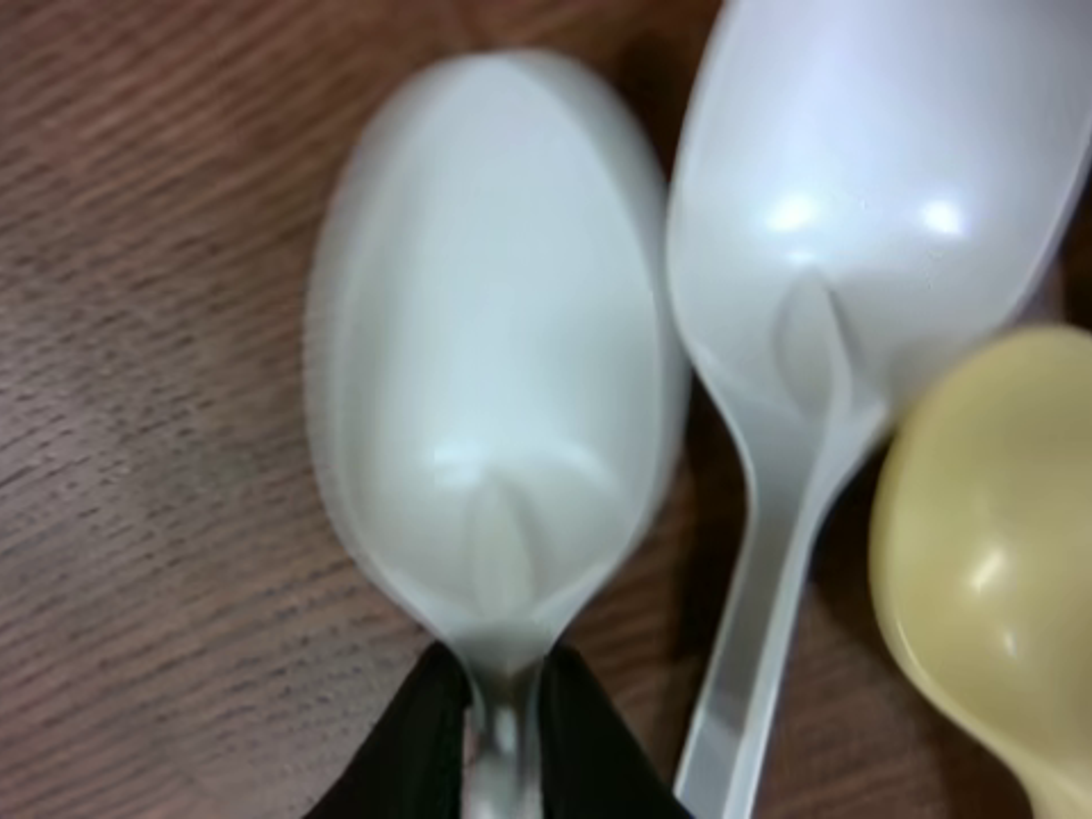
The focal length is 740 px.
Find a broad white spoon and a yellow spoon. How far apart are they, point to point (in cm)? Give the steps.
Broad white spoon: pixel (499, 371), depth: about 7.9 cm
Yellow spoon: pixel (1024, 588), depth: about 7.9 cm
Difference across the image: about 6.2 cm
Depth difference = 7.9 - 7.9 = 0.0 cm
Distance = sqrt(difference across the image^2 + depth difference^2) = sqrt(6.2^2 + 0.0^2) = 6.2 cm
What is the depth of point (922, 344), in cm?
7.3
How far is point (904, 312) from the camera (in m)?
0.07
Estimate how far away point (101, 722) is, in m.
0.10
